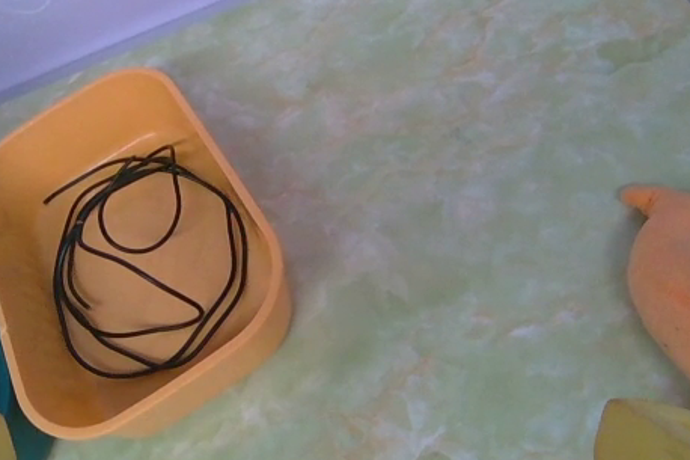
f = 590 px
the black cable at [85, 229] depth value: 0.439 meters
